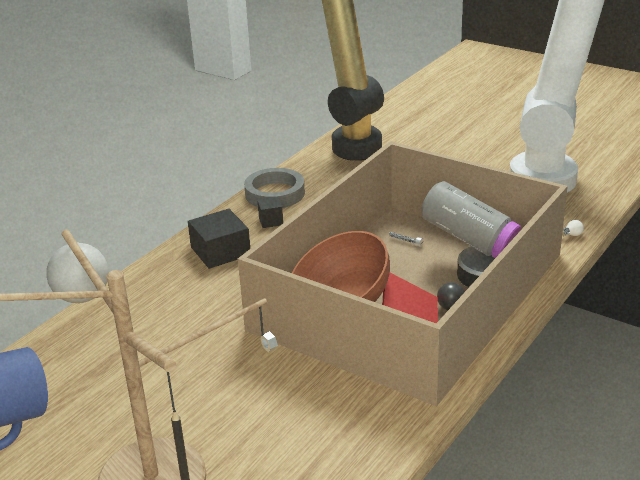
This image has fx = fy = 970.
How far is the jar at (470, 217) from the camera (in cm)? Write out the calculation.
True size: about 6.0 cm
Opposite edges: (459, 238), (480, 201)
Size in the image = sqrt((480 - 459)^2 + (238 - 201)^2) = 43 px
Distance = focal length * true size / size in the image = 970 * 6.0 / 43 = 135.3 cm
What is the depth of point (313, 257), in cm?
136.8
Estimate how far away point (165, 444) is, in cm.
114.2
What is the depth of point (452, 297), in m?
1.34
